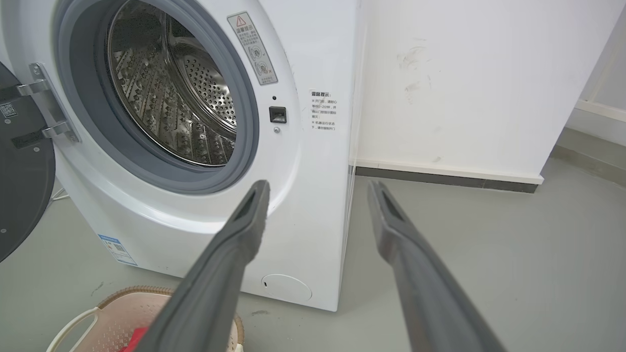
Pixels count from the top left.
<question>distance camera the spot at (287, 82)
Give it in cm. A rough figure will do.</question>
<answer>Estimated at 30 cm.</answer>
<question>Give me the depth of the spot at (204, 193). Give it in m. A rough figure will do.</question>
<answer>It's 0.45 m away.</answer>
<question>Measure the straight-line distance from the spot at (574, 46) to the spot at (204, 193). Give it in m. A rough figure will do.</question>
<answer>I'd say 1.03 m.</answer>
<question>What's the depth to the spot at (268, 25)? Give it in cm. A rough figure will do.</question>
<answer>Roughly 27 cm from the viewpoint.</answer>
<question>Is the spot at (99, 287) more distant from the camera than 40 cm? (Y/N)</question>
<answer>Y</answer>
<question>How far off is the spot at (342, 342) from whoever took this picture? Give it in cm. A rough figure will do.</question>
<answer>Around 53 cm.</answer>
